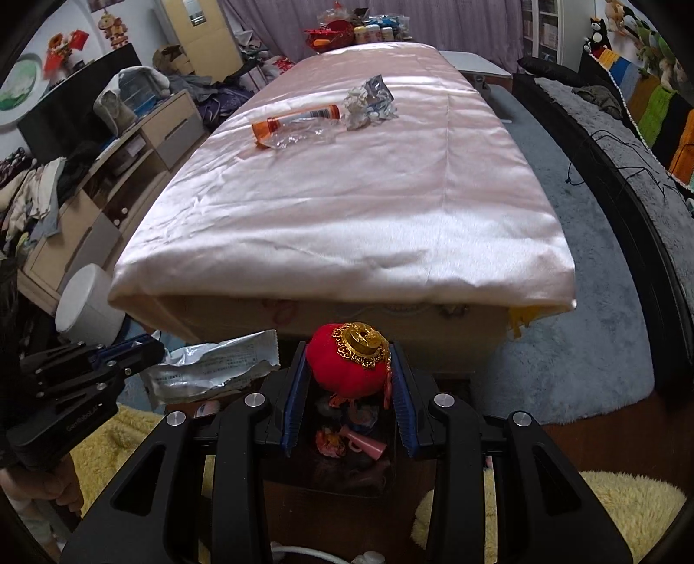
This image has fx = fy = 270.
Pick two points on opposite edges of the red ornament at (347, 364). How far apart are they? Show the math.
Real size ≈ 3.3 cm
Edge pixels: (347, 401), (349, 323)
Size in pixels = sqrt((349 - 347)^2 + (401 - 323)^2) = 78 px
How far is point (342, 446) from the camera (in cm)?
43.1
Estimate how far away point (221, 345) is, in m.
0.18
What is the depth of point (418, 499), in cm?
36.6
